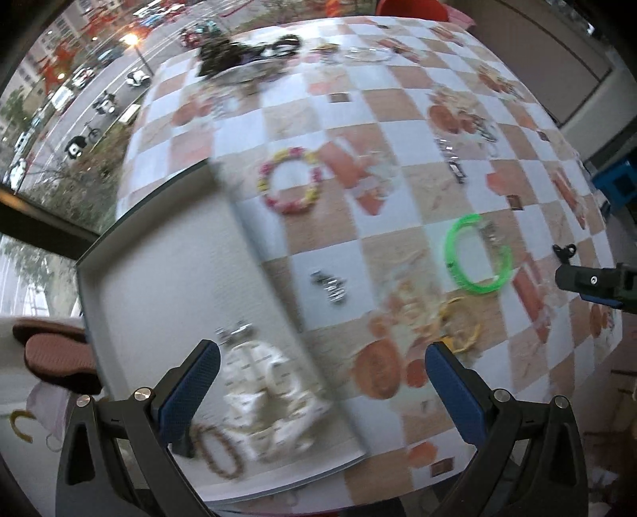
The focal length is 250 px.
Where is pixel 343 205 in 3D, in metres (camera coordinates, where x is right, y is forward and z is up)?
(0.020, 0.221, 0.061)

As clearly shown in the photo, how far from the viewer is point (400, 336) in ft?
0.647

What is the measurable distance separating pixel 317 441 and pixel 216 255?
0.620 feet

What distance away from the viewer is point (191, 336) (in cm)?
19.5

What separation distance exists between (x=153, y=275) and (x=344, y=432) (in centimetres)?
23.4

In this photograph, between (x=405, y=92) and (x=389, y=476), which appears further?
(x=405, y=92)

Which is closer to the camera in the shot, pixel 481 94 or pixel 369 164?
pixel 369 164

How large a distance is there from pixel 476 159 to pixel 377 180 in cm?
13.7

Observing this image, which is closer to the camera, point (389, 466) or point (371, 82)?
point (389, 466)

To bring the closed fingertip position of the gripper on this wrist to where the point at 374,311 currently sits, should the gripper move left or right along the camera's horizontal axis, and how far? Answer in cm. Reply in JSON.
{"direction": "right", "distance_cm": 4.5}

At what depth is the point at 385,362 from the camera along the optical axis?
0.194 metres

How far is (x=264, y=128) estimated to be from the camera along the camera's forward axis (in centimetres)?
24.3

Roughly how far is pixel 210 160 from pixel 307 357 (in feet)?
0.623

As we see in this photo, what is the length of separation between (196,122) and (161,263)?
0.633 feet

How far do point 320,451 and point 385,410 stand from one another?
0.225 ft

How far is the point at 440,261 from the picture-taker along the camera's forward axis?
0.684 ft

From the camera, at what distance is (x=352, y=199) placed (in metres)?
0.222

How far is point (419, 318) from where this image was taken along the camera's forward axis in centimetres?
19.9

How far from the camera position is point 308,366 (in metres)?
0.164

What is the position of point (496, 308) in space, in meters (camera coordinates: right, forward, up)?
(0.173, 0.197, -0.036)

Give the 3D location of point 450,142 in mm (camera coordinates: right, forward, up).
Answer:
(153, 233, 153)

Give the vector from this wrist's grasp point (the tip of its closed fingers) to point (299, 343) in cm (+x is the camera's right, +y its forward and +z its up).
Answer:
(-1.5, 3.5, -1.5)

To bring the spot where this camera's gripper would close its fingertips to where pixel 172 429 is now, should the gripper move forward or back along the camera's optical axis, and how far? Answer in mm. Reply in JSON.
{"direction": "back", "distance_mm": 73}

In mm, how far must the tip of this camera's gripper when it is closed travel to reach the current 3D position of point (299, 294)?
80

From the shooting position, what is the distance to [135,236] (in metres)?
0.211
